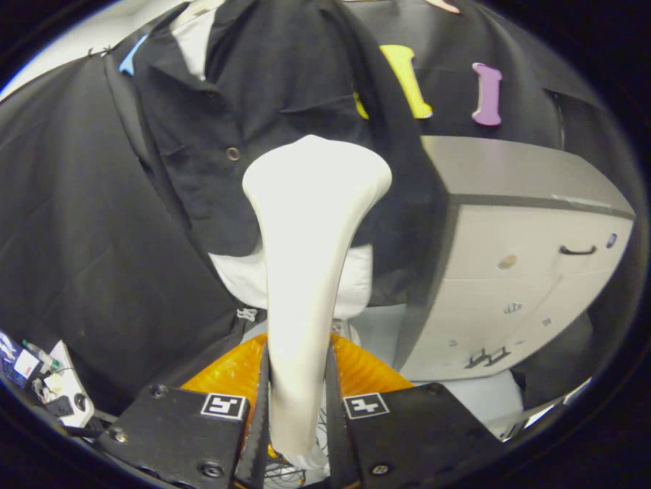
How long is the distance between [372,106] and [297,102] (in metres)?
0.108

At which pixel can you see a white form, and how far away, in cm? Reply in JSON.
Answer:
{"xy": [236, 274], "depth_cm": 41.8}

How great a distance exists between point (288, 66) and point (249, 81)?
5.6 cm

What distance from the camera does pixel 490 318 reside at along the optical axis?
0.372 metres

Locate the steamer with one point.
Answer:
(305, 267)

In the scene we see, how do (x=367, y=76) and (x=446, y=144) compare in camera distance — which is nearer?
(x=367, y=76)

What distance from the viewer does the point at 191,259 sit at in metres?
1.063

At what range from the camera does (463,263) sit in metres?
0.291

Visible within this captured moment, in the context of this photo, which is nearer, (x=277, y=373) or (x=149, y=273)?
(x=277, y=373)

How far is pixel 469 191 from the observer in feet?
0.713

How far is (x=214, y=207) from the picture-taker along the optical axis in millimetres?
339

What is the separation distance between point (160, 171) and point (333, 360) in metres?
0.488

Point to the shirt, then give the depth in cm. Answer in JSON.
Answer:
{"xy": [258, 121], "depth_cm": 25.6}

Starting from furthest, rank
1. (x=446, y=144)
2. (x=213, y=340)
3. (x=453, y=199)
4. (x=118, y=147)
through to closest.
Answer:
(x=213, y=340) → (x=118, y=147) → (x=446, y=144) → (x=453, y=199)

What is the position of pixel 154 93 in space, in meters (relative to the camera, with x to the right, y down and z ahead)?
(-0.278, -0.294, 0.226)

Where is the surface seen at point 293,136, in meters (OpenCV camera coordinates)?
(-0.037, -0.156, 0.266)

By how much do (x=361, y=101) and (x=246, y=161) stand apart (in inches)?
7.52

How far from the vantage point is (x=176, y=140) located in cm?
28.5

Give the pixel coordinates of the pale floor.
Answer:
(477, 398)

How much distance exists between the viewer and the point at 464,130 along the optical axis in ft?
1.905

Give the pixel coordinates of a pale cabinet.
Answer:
(513, 282)

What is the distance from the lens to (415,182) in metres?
0.295
